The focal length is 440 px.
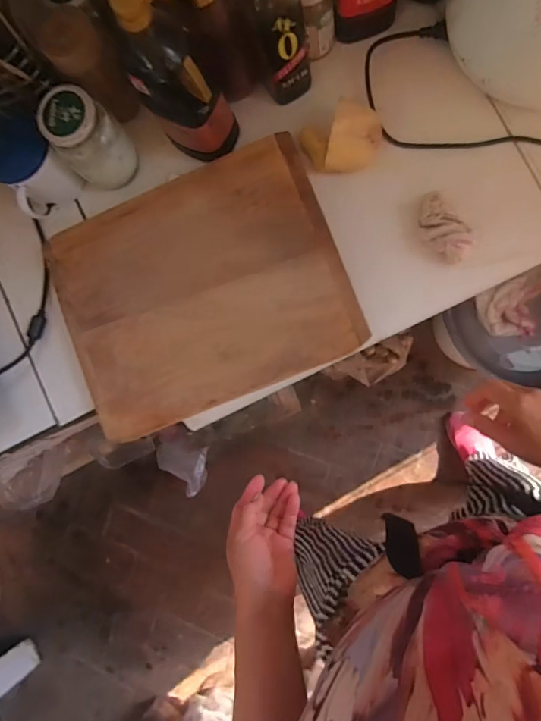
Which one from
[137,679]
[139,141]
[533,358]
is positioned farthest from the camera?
[137,679]

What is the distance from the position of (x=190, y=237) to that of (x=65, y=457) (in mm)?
984

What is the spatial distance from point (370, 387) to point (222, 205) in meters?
0.843

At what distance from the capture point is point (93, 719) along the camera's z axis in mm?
1577

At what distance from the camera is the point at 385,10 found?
589 millimetres

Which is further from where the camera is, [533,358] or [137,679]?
[137,679]

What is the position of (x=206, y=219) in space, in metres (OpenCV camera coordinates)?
(-0.083, -0.190, 0.588)

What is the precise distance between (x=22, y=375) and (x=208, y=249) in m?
0.337

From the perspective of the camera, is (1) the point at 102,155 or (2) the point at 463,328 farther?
(2) the point at 463,328

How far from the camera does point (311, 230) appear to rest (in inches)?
22.17

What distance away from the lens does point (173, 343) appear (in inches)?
23.15

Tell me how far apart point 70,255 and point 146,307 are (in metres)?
0.131

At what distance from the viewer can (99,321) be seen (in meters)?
0.605

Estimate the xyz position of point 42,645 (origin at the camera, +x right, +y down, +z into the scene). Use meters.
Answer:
(-0.767, 0.964, 1.547)

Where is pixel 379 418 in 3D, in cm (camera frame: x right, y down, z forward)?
(33.6, 17.6, 131.6)

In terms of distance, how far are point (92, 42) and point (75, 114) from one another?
99 millimetres

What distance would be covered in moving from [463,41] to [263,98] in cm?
27.7

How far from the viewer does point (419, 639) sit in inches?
10.68

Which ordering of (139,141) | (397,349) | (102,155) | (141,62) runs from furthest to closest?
1. (397,349)
2. (139,141)
3. (102,155)
4. (141,62)

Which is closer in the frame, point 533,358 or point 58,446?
point 533,358

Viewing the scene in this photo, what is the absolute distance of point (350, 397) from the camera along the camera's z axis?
1316mm

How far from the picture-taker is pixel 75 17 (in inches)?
20.86

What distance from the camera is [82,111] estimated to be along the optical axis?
21.22 inches
